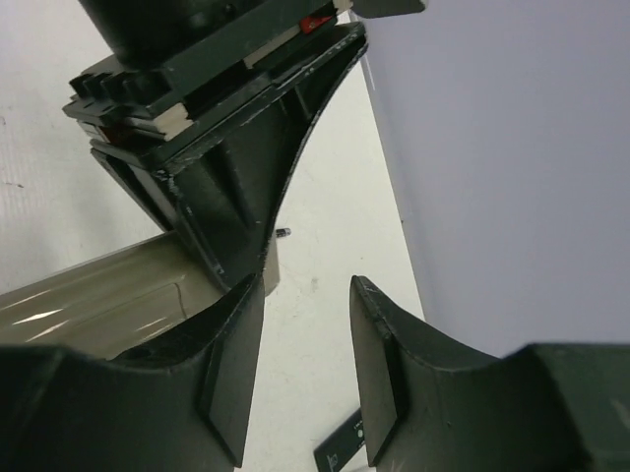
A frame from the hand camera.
### How far would I have to move to get from the spot at (39, 215) to the spot at (153, 432) in a straight line? I need it in centimeters. No need to be exact.
Around 31 cm

### Could you tell me how far apart the spot at (406, 325) and the spot at (456, 138) really are? I need it in centimeters. No need to be exact.
Around 63 cm

### Please verify whether the lens is less than 6 cm from the spot at (270, 150). Answer yes or no.
No

### Which is farther out, the spot at (153, 432) or the spot at (39, 215)?
The spot at (39, 215)

### Is the camera more than 50 cm away from the spot at (428, 258)? Answer yes or no.
Yes

### what is distance of the spot at (456, 138) to the camera
I need it in centimeters. No need to be exact.
Around 65 cm

### From this vantage point, how far off is the spot at (205, 168)? I need it in centimeters. No need to be exact.
Around 13 cm

### Camera distance of the spot at (406, 325)? I need it in centimeters. No need to be exact.
Around 9 cm

